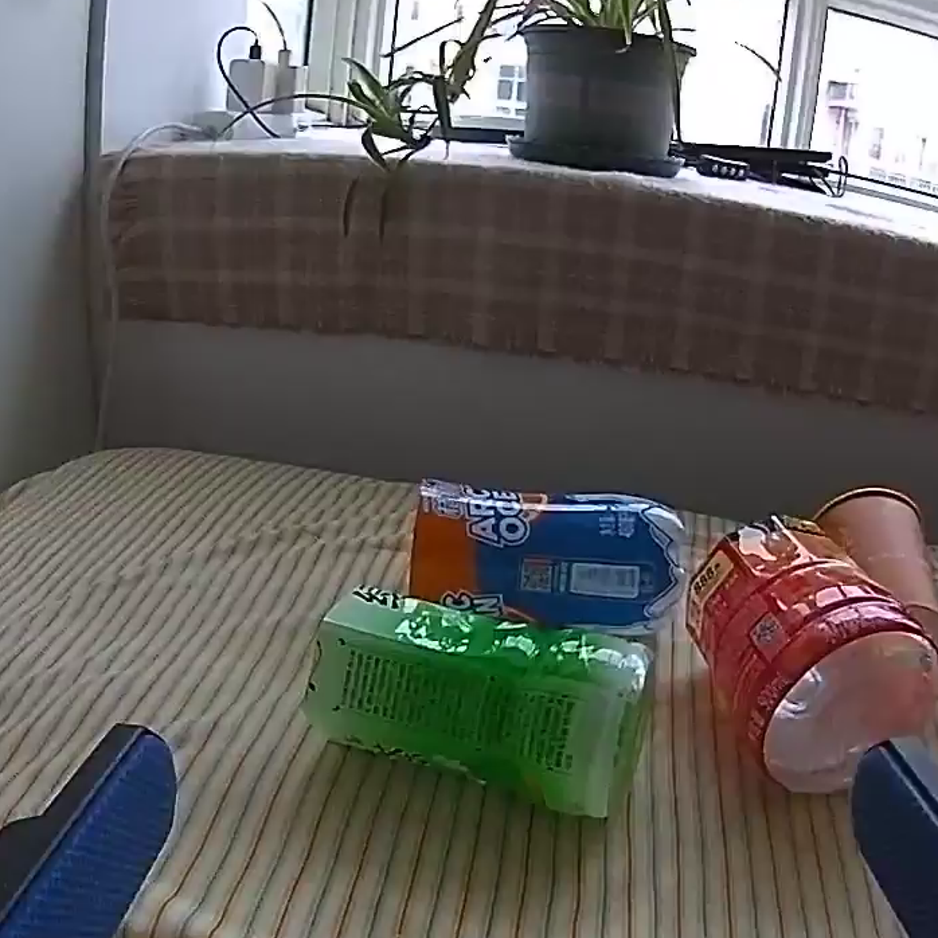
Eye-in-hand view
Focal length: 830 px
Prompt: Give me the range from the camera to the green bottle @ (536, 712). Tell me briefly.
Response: Around 26.5cm.

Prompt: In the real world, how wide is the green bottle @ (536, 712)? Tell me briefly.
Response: 5.6cm or so.

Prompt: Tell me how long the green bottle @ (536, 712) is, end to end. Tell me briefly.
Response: Estimated 11.7cm.

